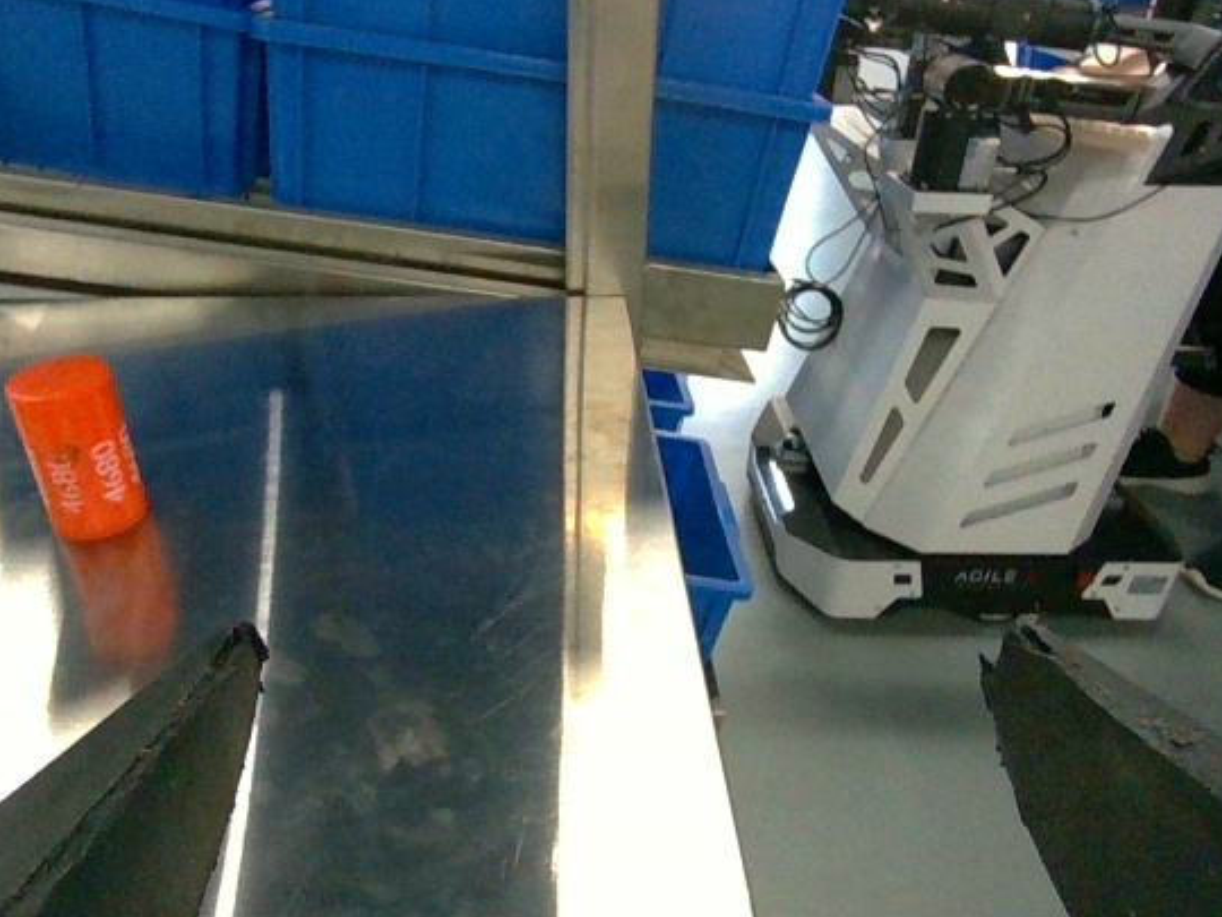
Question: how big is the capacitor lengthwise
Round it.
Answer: Somewhere around 4 inches.

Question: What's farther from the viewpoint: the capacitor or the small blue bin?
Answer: The small blue bin.

